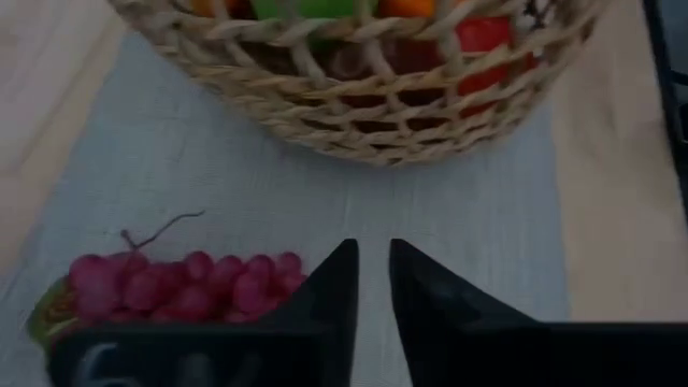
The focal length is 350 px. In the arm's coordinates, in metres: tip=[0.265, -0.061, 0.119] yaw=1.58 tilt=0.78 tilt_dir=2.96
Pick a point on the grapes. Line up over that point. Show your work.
Grapes: at (183, 285)
Spot straight below the gripper: (328, 303)
Gap right in the picture ~ -0.081 m
Gap up in the picture ~ 0.004 m
Picture right, in the arm's axes = (cos(yaw), sin(yaw)) = (cos(1.58), sin(1.58)) = (-0.009, 1.000)
Picture up, in the arm's axes = (-sin(yaw), cos(yaw)) = (-1.000, -0.009)
Move = gap right * picture right + gap up * picture up = -0.081 * (-0.009, 1.000) + 0.004 * (-1.000, -0.009) = (-0.003, -0.081) m
Target = tip + move = (0.265, -0.061) + (-0.003, -0.081) = (0.262, -0.142) m
Distance to move = sqrt((-0.003)**2 + (-0.081)**2) = 0.081 m
Lined up before the move (within 0.02 m)? 0.081 >= 0.02, so no
